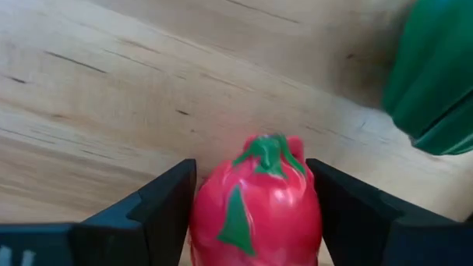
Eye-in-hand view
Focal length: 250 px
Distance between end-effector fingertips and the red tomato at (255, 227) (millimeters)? 37
